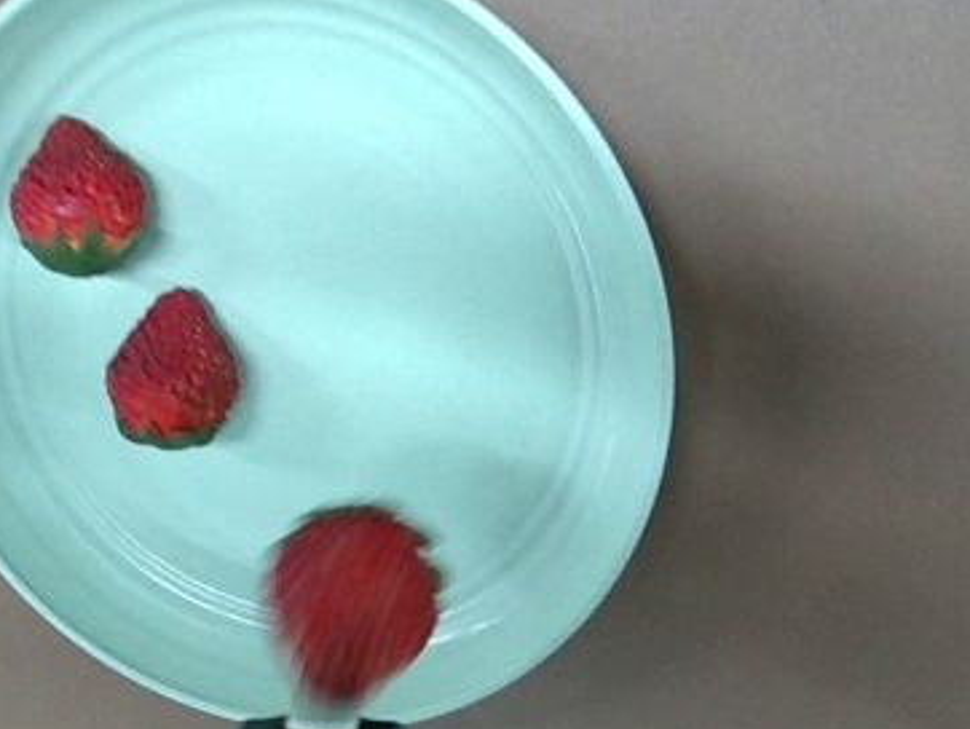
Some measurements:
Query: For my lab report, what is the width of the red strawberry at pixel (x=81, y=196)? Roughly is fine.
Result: around 3 cm
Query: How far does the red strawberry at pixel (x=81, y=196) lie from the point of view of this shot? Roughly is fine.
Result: around 25 cm
